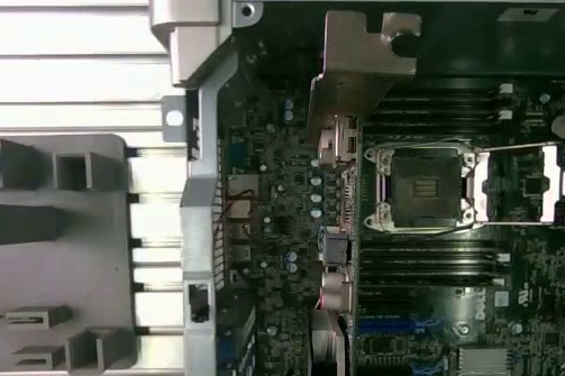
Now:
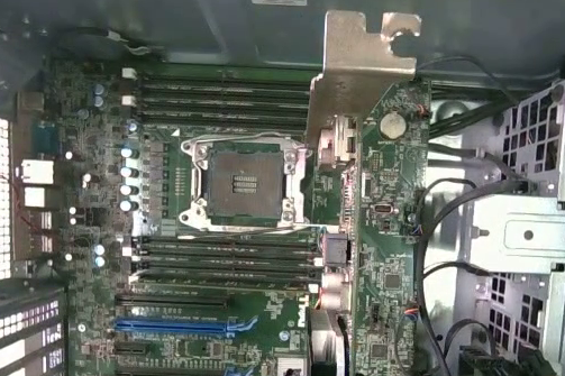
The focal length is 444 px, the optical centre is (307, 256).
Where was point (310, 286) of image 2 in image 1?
[494, 281]
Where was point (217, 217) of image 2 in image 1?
[400, 220]
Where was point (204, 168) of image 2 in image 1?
[388, 174]
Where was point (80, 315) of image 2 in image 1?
[269, 320]
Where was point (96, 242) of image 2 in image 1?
[284, 250]
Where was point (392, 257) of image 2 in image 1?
[562, 250]
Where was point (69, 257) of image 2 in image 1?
[264, 265]
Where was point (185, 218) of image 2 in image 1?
[370, 222]
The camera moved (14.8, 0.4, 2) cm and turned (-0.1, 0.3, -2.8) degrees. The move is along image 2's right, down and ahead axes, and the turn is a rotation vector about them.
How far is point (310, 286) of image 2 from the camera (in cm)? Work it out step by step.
In image 1: (494, 281)
Lens distortion: small
Without the rotation = (494, 281) rotated by (0.1, -0.3, 2.8) degrees = (490, 289)
Disparity in x = 490 - 310 = 180 px
Pixels from centre = 490 - 307 = 183 px
Depth = (focal length * move right - pixels from centre * move ahead) / disparity = (444 * 14.8 - 183 * 2) / 180 = (6571.2 - 366) / 180 = 6205.2 / 180 = 34.5 cm
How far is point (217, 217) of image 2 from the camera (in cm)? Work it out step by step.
In image 1: (400, 220)
Lens distortion: small
Without the rotation = (400, 220) rotated by (0.1, -0.3, 2.8) degrees = (399, 224)
Disparity in x = 399 - 217 = 182 px
Pixels from centre = 399 - 307 = 92 px
Depth = (focal length * move right - pixels from centre * move ahead) / disparity = (444 * 14.8 - 92 * 2) / 182 = (6571.2 - 184) / 182 = 6387.2 / 182 = 35.1 cm
